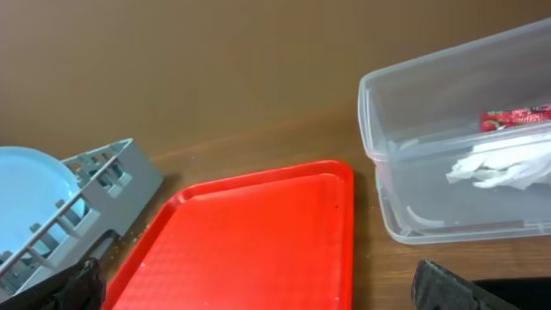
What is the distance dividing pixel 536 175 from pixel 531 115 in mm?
102

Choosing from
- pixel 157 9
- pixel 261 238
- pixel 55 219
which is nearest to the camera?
pixel 261 238

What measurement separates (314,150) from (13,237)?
1.507ft

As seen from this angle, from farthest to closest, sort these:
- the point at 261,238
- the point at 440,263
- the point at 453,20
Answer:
the point at 453,20, the point at 261,238, the point at 440,263

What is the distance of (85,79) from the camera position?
67.4cm

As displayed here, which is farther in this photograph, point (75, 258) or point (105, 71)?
point (105, 71)

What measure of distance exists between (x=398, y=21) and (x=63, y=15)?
61.4 centimetres

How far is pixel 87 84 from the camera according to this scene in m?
0.681

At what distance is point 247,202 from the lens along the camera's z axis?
0.447 m

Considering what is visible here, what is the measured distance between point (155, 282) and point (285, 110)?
1.260 feet

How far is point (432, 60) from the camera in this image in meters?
0.364

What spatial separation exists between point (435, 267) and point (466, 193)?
0.842 feet

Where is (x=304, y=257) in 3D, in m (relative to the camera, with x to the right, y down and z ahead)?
(0.029, 0.104, 0.330)

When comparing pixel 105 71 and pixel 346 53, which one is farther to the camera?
pixel 105 71

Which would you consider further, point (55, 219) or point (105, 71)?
point (105, 71)

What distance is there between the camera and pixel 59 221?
42.0cm

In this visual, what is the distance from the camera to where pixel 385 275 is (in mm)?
281

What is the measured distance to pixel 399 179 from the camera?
0.868 feet

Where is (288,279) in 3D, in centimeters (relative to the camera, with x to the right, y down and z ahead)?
(1.3, 12.2, 31.3)

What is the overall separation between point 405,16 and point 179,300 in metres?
0.505

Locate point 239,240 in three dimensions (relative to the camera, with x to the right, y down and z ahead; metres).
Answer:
(-0.044, 0.104, 0.389)

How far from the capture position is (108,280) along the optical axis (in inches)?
16.56

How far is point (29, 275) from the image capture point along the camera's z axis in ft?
1.236
